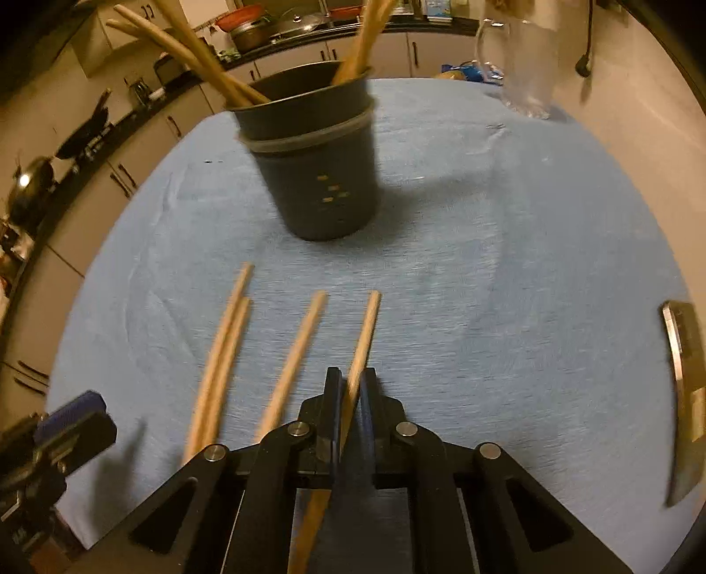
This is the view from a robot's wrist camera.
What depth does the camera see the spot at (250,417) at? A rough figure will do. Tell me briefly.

That's 13 centimeters.

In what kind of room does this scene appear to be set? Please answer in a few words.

A kitchen

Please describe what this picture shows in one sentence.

A black two-fingered gripper is positioned over one of several thin sticks lying on a blue-covered table, with a dark cup holding more sticks behind them.

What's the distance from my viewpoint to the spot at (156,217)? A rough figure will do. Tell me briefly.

Estimated at 25 centimeters.

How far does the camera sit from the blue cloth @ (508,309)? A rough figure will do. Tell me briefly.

13 centimeters.

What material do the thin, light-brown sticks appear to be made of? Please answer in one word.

Wood

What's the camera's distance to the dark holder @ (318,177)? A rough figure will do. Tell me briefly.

It's 13 centimeters away.

